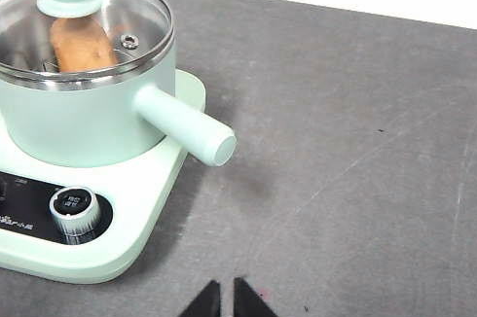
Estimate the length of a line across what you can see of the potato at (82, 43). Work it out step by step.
Physical size ~ 4.5 cm
Opposite edges: (52, 47), (108, 40)
Apparent size = sqrt((108 - 52)**2 + (47 - 40)**2) = 56 px
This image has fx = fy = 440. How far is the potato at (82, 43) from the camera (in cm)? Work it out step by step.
Distance from the camera = focal length * physical size / apparent size = 440 * 4.5 / 56 = 35.4 cm
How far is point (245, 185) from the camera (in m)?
0.44
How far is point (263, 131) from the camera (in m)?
0.50
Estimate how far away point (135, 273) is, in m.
0.37
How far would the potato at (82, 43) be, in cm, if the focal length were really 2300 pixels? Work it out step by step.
Distance from the camera = focal length * physical size / apparent size = 2300 * 4.5 / 56 = 184.8 cm
